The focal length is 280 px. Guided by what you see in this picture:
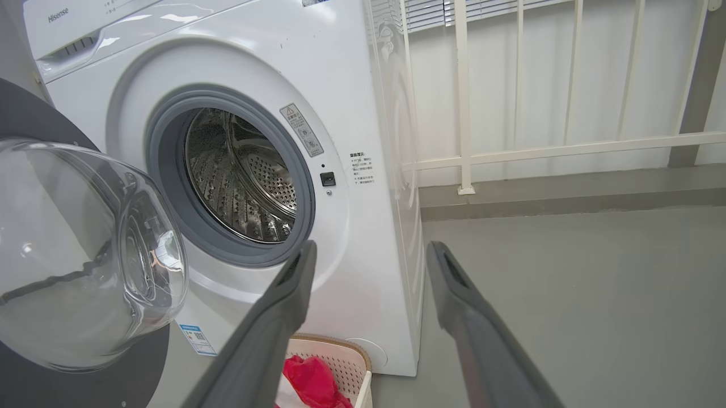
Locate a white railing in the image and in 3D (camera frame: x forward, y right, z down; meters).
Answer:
(566,147), at (1.157, 0.859, -0.342)

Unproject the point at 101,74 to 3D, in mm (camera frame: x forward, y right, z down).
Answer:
(433, -431, -253)

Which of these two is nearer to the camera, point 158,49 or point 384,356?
point 158,49

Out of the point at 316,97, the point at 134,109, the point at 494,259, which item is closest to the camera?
the point at 316,97

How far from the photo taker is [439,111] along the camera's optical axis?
1.26m

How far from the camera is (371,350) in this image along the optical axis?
0.58m

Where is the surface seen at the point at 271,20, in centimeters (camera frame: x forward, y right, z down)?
(34.2, -11.6, -26.1)

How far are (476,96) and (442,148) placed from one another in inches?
10.23

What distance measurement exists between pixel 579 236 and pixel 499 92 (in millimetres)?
675

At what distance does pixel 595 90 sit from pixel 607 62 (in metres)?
0.10

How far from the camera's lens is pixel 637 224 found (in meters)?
0.98

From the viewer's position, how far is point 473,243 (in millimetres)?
1068

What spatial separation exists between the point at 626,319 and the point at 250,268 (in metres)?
0.88

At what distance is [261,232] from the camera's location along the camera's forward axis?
0.80m

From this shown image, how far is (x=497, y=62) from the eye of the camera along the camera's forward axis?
44.91 inches

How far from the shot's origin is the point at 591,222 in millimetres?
1044

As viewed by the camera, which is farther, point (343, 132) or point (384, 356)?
point (384, 356)

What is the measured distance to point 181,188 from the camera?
57.5cm
